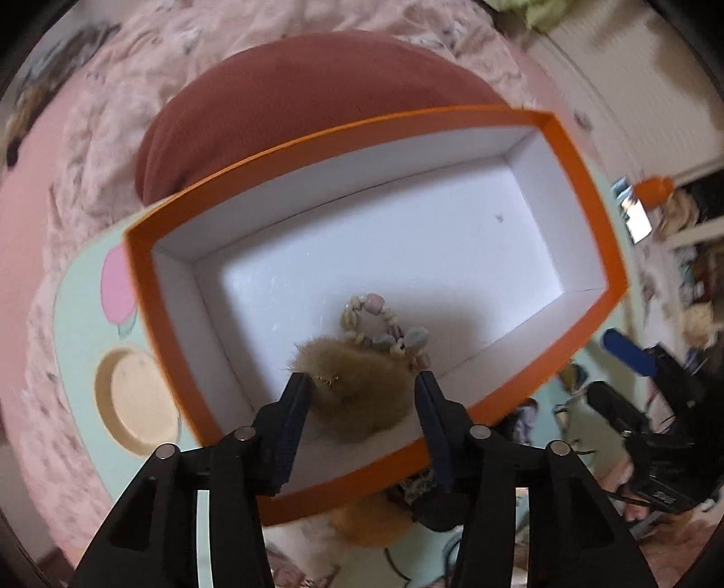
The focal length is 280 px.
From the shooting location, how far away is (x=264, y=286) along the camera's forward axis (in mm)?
147

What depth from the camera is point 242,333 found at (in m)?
0.145

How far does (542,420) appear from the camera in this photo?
0.180 m

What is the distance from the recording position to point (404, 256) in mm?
160

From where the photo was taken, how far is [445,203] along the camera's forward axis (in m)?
0.165

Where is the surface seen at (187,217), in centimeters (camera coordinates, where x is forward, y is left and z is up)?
(10.1, 7.6, 4.2)

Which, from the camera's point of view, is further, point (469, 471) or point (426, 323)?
point (426, 323)

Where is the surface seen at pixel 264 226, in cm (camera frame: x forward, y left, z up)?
(14.5, 5.4, 4.9)

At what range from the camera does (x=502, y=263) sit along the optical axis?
171 millimetres

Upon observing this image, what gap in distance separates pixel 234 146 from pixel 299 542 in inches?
10.98

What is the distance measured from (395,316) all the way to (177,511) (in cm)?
13.9

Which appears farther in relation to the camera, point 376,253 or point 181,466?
point 376,253

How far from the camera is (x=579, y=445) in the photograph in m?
0.188

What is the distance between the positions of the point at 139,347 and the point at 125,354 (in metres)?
0.014

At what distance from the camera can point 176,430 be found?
13.6 cm

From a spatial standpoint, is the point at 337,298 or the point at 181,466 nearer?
the point at 181,466

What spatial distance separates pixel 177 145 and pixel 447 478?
257 millimetres
